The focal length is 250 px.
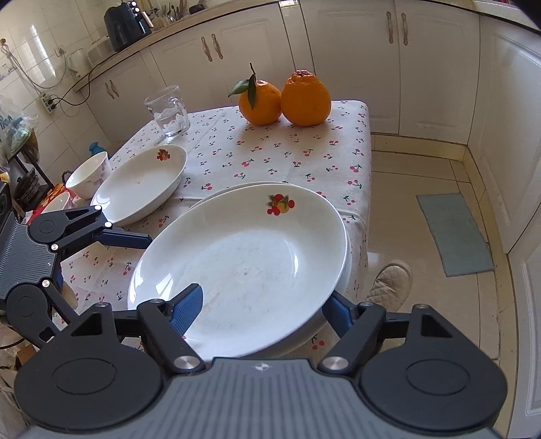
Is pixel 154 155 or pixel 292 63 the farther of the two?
pixel 292 63

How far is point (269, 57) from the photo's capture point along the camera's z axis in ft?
3.06

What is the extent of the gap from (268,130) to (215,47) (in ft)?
3.03

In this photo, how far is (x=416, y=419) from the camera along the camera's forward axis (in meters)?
0.03

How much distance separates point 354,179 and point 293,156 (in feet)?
0.31

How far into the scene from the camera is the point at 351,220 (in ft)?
0.79

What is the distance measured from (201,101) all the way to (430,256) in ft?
4.34

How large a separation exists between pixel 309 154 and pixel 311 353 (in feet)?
0.83

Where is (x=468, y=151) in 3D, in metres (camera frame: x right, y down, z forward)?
(0.987, -0.388, 0.860)

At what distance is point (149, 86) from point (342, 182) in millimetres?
1463

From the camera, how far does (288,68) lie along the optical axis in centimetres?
95.1

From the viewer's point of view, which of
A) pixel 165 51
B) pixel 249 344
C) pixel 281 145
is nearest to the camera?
pixel 249 344

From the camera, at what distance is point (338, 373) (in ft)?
0.17

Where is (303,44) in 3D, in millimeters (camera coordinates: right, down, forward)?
(172, -793, 836)

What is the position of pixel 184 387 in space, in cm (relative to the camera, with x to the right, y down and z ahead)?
(-1.7, 3.3, 4.4)

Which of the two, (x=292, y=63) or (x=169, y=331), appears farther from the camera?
(x=292, y=63)

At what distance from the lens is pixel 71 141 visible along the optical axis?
1.39 metres

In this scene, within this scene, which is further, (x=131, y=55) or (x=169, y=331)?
(x=131, y=55)

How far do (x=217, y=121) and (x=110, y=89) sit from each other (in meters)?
1.45

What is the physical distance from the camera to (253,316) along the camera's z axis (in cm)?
15.4

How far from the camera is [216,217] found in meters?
0.23

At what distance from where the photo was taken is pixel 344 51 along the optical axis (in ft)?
2.63

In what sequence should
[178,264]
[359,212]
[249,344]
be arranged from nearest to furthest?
[249,344] → [178,264] → [359,212]
